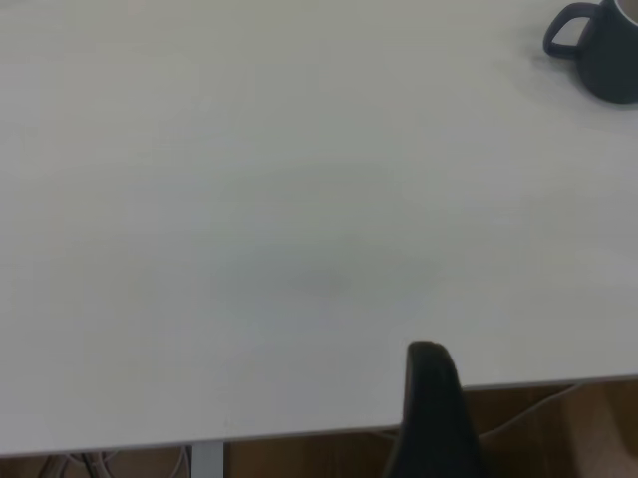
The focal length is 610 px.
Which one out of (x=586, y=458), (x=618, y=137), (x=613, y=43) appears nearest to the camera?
(x=613, y=43)

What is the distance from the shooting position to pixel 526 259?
500 millimetres

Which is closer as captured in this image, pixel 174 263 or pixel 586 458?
pixel 174 263

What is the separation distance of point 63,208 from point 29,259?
0.166 ft

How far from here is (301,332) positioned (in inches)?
18.77

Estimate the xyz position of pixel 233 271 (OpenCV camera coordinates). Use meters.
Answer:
(-0.075, 0.020, 0.497)

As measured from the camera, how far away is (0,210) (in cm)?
52.1

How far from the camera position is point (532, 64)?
1.900 ft

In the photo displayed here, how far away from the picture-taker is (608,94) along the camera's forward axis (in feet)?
1.79

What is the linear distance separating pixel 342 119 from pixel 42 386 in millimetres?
331

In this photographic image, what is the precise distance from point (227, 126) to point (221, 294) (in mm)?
161

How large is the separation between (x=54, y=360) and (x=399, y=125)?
1.137ft

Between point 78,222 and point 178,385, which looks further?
point 78,222

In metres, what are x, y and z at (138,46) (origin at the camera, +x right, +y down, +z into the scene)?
(-0.180, -0.193, 0.593)

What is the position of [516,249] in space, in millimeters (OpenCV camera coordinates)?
(157, 3, 503)

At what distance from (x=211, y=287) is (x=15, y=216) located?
181 mm

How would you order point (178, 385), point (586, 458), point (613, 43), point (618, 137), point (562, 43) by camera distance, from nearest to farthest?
point (178, 385)
point (613, 43)
point (618, 137)
point (562, 43)
point (586, 458)

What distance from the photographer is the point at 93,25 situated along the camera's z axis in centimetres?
60.4

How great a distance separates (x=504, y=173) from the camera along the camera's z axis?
532 mm

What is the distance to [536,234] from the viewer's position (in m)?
0.51

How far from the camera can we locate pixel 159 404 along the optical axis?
45.5cm

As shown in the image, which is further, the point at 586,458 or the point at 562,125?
the point at 586,458

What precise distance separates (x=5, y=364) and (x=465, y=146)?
0.41 meters
